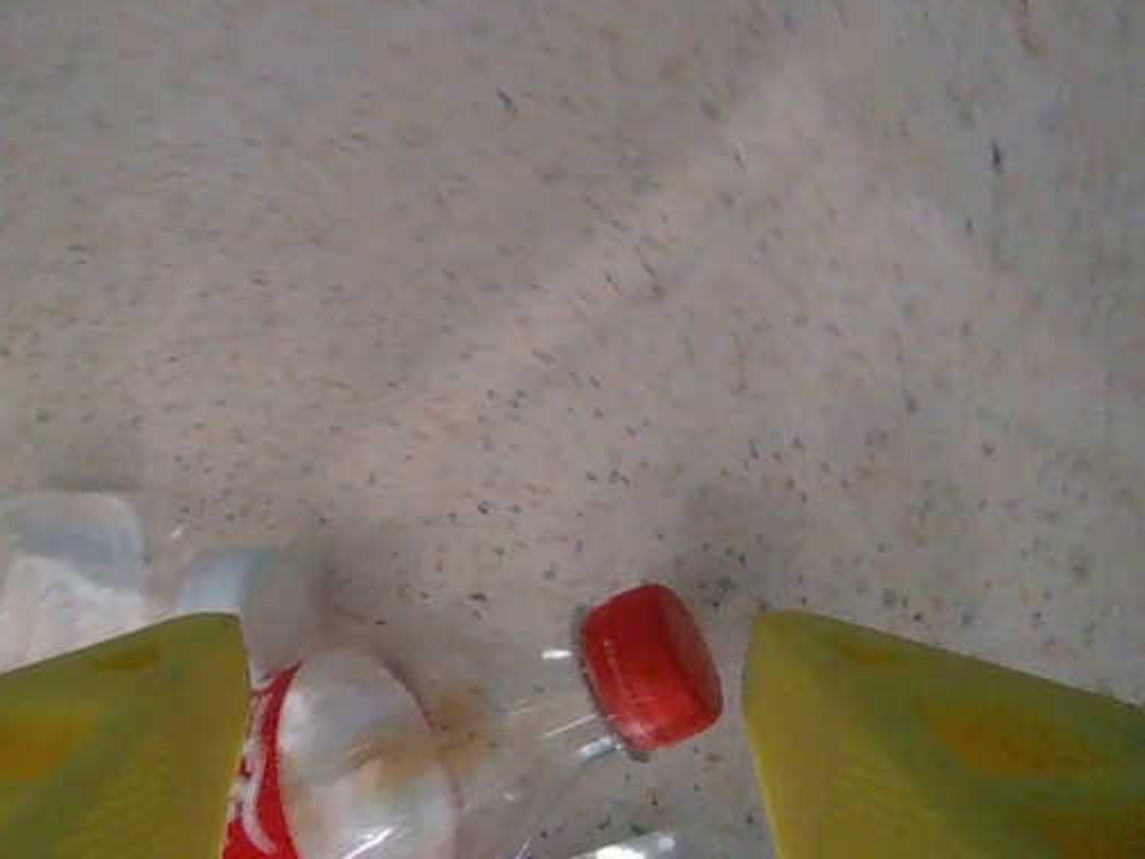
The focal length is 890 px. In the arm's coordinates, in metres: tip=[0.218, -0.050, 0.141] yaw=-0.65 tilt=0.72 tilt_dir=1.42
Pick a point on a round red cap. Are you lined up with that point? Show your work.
Round red cap: at (650, 666)
Going straight down, the gripper lands at: (701, 549)
Offset right in the image ≈ -0.003 m
Offset up in the image ≈ -0.017 m
Image right, in the arm's axes = (cos(yaw), sin(yaw)) = (cos(-0.65), sin(-0.65)) = (0.796, -0.605)
Image up, in the arm's axes = (-sin(yaw), cos(yaw)) = (0.605, 0.796)
Move = offset right × image right + offset up × image up = -0.003 × (0.796, -0.605) + (-0.017) × (0.605, 0.796) = (-0.013, -0.012) m
Target = tip + move = (0.218, -0.050) + (-0.013, -0.012) = (0.205, -0.062) m
Length of the move = √((-0.013)² + (-0.012)²) = 0.018 m
Lined up (within 0.02 m)? 0.018 < 0.02, so yes
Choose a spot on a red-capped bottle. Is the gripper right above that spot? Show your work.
Red-capped bottle: at (375, 758)
Going straight down, the gripper lands at: (701, 549)
Offset right in the image ≈ -0.071 m
Offset up in the image ≈ -0.046 m
Image right, in the arm's axes = (cos(yaw), sin(yaw)) = (cos(-0.65), sin(-0.65)) = (0.796, -0.605)
Image up, in the arm's axes = (-sin(yaw), cos(yaw)) = (0.605, 0.796)
Move = offset right × image right + offset up × image up = -0.071 × (0.796, -0.605) + (-0.046) × (0.605, 0.796) = (-0.084, 0.006) m
Target = tip + move = (0.218, -0.050) + (-0.084, 0.006) = (0.134, -0.044) m
Length of the move = √((-0.084)² + 0.006²) = 0.084 m
Lined up (within 0.02 m)? 0.084 ≥ 0.02, so no
